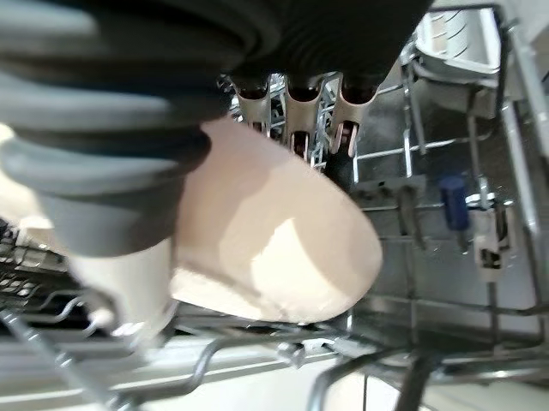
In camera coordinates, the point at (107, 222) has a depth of 62 mm.
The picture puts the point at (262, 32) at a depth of 62 mm.
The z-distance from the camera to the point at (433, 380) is 179 mm.
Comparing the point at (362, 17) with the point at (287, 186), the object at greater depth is the point at (287, 186).
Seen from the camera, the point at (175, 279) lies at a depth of 109 mm.
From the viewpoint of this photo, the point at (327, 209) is 105 mm away.
